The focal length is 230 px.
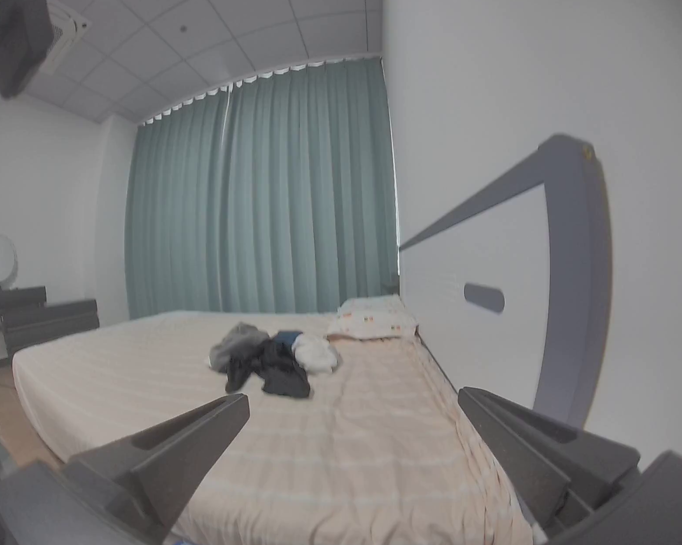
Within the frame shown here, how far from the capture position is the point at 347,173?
6.298ft

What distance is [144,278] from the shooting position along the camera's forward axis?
7.415 ft

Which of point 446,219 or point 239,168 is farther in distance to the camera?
point 239,168

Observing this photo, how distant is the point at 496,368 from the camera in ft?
0.975

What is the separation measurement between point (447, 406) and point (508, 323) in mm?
279

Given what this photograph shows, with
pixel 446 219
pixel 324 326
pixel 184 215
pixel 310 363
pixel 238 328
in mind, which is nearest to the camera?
pixel 446 219

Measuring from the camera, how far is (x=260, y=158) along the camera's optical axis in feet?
6.578

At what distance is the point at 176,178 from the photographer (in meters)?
2.150

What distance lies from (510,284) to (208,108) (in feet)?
10.480

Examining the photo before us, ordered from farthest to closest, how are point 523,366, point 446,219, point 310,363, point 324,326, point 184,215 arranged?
point 184,215, point 324,326, point 310,363, point 446,219, point 523,366

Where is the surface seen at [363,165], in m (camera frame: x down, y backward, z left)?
(-0.952, -1.901, -0.196)

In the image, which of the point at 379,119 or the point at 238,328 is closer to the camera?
the point at 238,328

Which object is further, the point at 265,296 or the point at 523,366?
the point at 265,296

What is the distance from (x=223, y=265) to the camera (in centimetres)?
208.2

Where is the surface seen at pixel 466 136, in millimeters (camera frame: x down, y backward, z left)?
(-276, -380, -250)

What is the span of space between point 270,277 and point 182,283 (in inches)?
43.28

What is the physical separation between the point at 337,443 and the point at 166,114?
3.806 meters

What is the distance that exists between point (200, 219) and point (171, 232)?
1.475ft

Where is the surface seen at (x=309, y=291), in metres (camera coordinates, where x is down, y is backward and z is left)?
(0.171, -1.983, 0.276)

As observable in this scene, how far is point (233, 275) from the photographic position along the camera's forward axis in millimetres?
2079

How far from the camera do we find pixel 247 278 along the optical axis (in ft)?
6.763

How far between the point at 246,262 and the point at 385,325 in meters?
1.568

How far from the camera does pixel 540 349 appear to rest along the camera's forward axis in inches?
7.82
